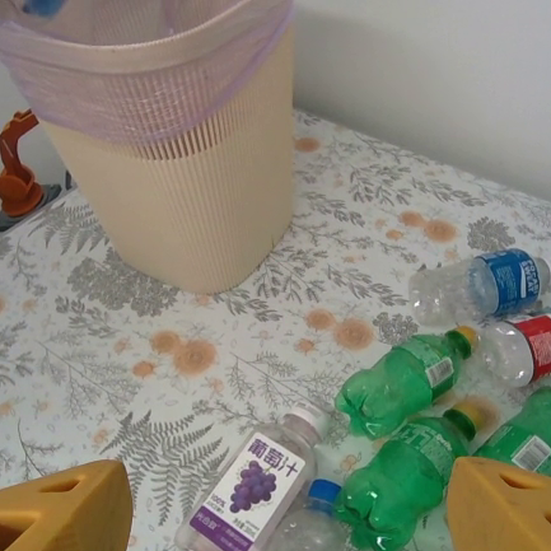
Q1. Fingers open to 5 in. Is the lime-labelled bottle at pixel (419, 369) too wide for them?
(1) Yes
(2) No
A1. 2

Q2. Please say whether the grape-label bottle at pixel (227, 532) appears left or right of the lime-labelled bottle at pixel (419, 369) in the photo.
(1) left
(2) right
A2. 1

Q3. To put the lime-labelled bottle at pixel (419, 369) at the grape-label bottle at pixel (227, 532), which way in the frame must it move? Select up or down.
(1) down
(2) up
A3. 1

